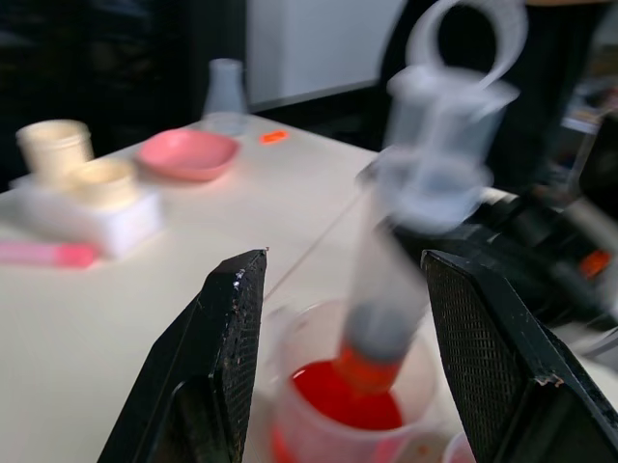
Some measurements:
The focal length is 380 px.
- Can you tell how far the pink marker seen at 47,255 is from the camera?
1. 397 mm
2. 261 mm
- 1
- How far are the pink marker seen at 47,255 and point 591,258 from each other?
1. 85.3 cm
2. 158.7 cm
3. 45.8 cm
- 3
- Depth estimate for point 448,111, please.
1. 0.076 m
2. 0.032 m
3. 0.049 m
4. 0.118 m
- 4
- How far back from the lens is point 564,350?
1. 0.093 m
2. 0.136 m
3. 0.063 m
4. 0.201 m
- 3
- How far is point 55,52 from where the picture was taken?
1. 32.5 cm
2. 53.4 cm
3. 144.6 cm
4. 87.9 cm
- 4
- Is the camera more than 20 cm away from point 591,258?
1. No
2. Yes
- 1
